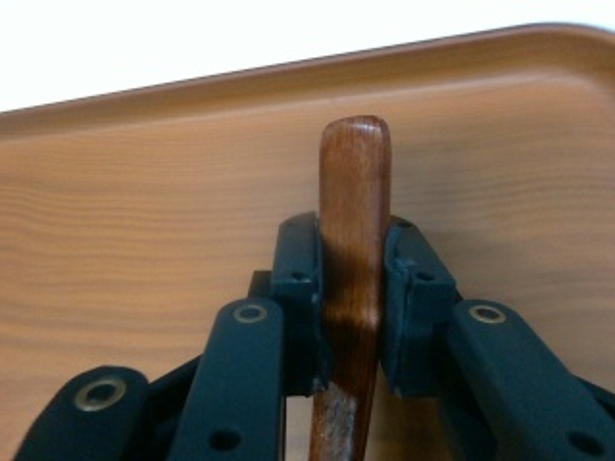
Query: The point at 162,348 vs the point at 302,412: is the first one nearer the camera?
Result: no
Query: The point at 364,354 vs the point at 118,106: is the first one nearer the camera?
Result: yes
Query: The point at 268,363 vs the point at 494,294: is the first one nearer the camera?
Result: yes
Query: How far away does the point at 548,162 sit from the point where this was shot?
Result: 4.2 inches
